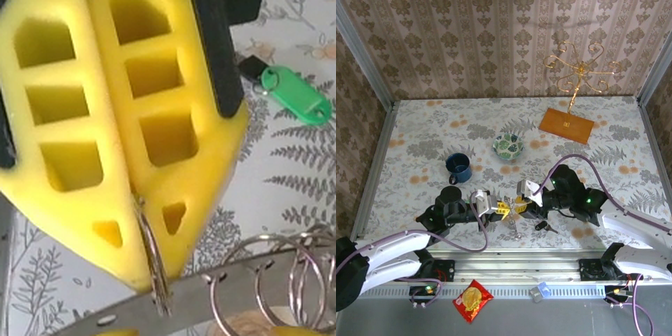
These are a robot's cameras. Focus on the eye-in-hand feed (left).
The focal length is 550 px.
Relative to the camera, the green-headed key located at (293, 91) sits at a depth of 13 in.
